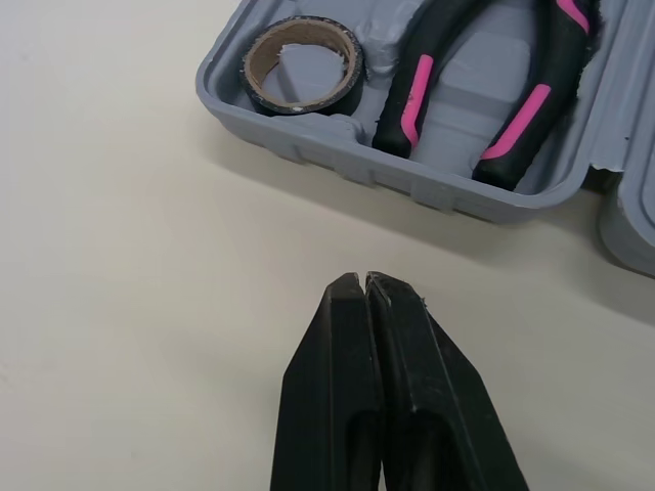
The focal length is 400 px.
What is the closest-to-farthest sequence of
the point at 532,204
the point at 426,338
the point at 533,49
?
the point at 426,338
the point at 532,204
the point at 533,49

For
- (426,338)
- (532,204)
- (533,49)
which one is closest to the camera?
(426,338)

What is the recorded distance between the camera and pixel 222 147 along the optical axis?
151 millimetres

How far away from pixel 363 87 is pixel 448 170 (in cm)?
4.2

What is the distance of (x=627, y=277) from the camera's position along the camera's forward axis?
11.7 cm

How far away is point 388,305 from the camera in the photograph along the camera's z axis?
7.5cm

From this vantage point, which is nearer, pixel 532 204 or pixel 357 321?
pixel 357 321

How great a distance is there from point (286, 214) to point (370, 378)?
0.291ft

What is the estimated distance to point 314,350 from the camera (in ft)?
0.223

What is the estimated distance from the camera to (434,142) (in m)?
0.130

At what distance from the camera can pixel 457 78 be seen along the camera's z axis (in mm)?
134

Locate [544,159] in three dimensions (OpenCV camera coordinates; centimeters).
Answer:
(6.4, -2.6, 11.9)

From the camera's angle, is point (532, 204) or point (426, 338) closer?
point (426, 338)

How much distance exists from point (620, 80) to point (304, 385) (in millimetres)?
125

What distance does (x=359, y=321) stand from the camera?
0.234 ft

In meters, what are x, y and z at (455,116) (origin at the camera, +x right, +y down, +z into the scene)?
(0.041, -0.042, 0.132)

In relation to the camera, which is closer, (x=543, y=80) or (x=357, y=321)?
(x=357, y=321)

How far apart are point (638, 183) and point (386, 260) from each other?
0.070 m

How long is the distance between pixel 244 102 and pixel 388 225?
0.216 feet

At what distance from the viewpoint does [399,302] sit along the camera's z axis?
0.075 meters

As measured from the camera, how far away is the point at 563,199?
4.07 inches

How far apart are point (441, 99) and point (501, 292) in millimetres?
65

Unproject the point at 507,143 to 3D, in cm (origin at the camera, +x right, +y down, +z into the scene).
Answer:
(4.9, -2.9, 11.2)
